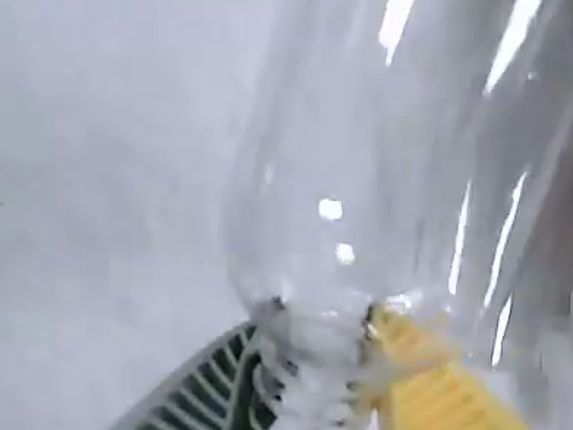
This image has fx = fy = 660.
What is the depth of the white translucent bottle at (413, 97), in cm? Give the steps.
Real size: about 9.7 cm
Endpoints: (277, 43), (559, 155)
Apparent size = sqrt((559 - 277)^2 + (155 - 43)^2) = 303 px
Distance from the camera = focal length * real size / apparent size = 660 * 9.7 / 303 = 21.1 cm
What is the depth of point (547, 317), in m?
0.218
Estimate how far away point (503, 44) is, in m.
0.201
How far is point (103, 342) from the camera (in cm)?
23.3
